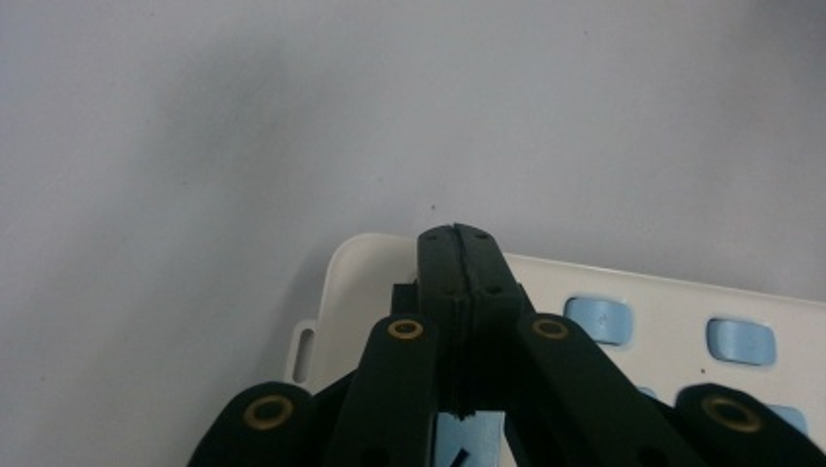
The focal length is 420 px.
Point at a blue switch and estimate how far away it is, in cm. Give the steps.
Position in the image: (741, 339)
Opposite edges: (708, 337), (773, 346)
Size in pixels = sqrt((773 - 708)**2 + (346 - 337)**2) = 66 px
Actual size ~ 1.9 cm
Distance = focal length * actual size / size in pixels = 420 * 1.9 / 66 = 12.1 cm
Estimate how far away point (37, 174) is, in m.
0.14
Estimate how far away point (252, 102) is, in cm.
15.7
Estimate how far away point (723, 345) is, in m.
0.12
